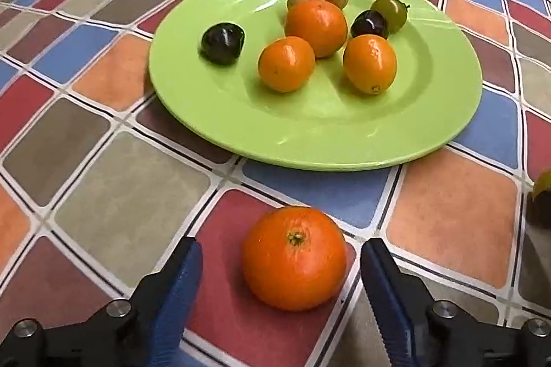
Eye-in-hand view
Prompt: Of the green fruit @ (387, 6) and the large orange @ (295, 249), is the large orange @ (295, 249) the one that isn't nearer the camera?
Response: no

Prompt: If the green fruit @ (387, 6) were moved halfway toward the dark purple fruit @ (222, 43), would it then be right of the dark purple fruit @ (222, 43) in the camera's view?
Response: yes

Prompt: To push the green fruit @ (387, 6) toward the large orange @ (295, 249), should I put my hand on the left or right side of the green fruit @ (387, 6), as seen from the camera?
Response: right

